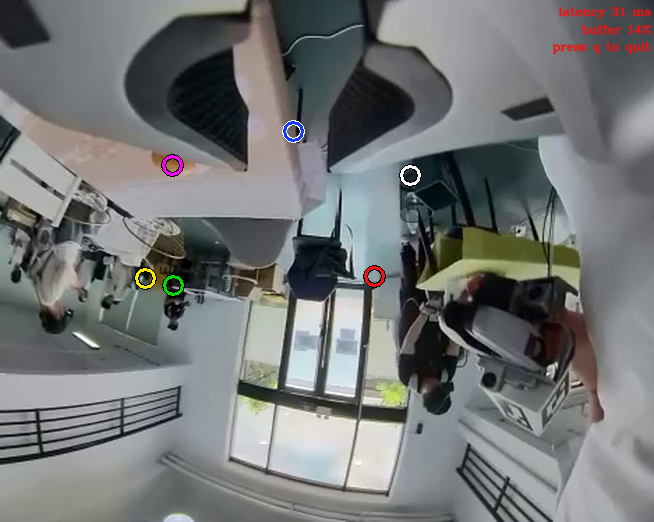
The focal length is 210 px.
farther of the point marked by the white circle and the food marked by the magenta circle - the point marked by the white circle
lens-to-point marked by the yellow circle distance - 467 cm
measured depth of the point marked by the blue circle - 39 cm
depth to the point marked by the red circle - 396 cm
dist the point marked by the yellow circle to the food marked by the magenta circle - 660 cm
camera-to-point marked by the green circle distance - 295 cm
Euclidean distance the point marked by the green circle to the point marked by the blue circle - 366 cm
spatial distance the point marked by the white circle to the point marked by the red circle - 265 cm
